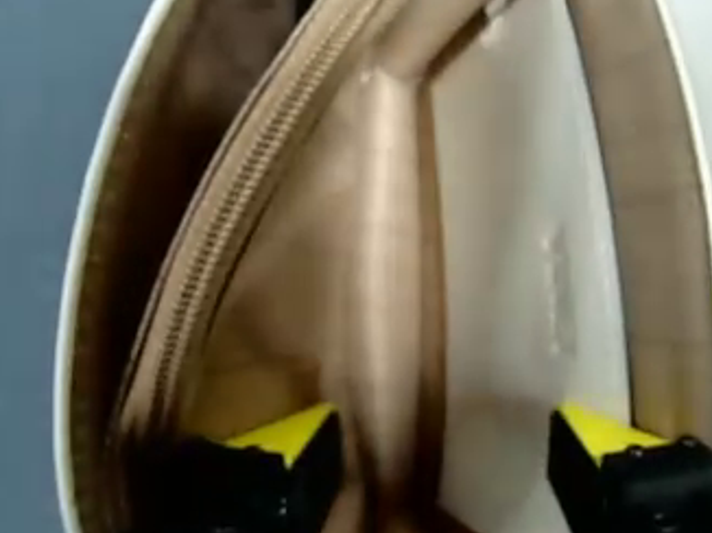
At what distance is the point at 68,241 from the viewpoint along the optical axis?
14.5 cm

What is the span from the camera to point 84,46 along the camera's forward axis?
145mm

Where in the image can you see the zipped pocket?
(276, 221)

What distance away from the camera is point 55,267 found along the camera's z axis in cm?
14.4

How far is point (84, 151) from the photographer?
0.147 meters
